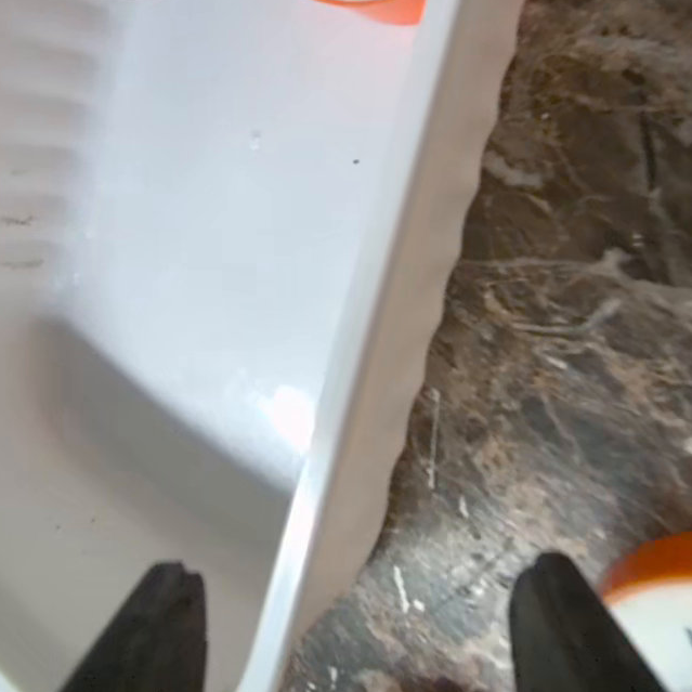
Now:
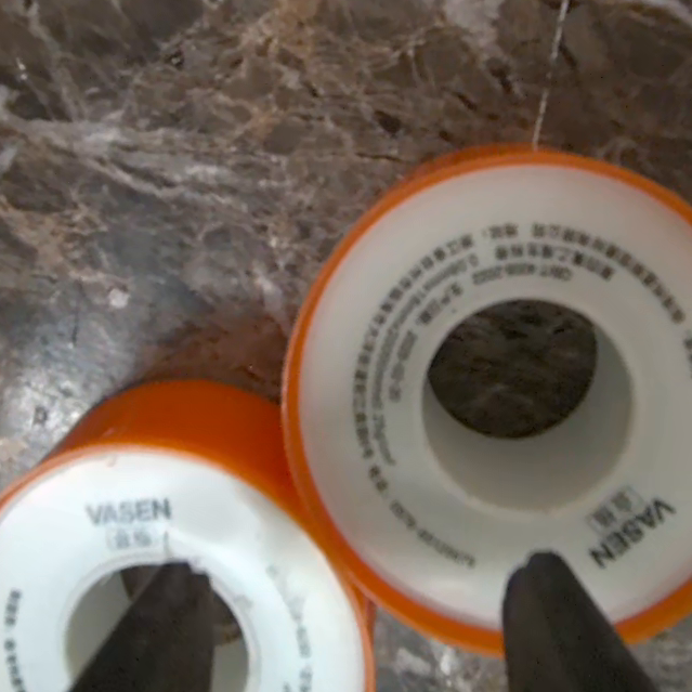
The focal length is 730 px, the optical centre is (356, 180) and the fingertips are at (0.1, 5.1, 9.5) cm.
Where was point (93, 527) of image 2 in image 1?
[691, 650]
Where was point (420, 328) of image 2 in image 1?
out of view
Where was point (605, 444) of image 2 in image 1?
out of view
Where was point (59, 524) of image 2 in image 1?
[655, 635]
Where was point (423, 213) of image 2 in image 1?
out of view
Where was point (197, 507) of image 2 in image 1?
out of view
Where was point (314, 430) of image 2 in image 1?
out of view
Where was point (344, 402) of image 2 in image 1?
out of view
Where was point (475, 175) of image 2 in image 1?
out of view
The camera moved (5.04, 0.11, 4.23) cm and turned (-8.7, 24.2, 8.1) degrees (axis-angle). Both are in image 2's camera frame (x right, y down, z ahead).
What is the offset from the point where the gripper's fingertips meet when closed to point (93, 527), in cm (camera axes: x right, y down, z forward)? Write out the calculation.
Same point in image 1: (691, 650)
Lens distortion: small
Without the rotation = (691, 650) rotated by (8.7, -24.2, -8.1) degrees = (395, 446)
Parallax in x = 395 - 93 = 302 px
Pixels from centre = 395 - 356 = 39 px
Depth = (focal length * move right - pixels from centre * move ahead) / parallax = (730 * 5.04 - 39 * 4.23) / 302 = (3679.2 - 164.97) / 302 = 3514.23 / 302 = 11.6 cm
Right of the camera: about -4.2 cm
Down from the camera: about 5.2 cm
Offset = (right, down, depth) - fingertips = (-4.2, 5.2, 11.6) - (0.1, 5.1, 9.5) = (-4.3, 0.1, 2.1) cm
Would the fingertips close on that exact spot? no
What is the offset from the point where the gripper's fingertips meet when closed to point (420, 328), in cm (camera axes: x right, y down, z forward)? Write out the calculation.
Same point in image 1: out of view, so can't triangulate
Estimated depth: about 11.0 cm
Right of the camera = (x - centre x) * depth / focal length = (420 - 356) * 11.0 / 730 = 1.0 cm
Down from the camera = (y - centre y) * depth / focal length = (328 - 180) * 11.0 / 730 = 2.2 cm
Offset = (right, down, depth) - fingertips = (1.0, 2.2, 11.0) - (0.1, 5.1, 9.5) = (0.9, -2.9, 1.5) cm
Would the fingertips close on that exact spot? no
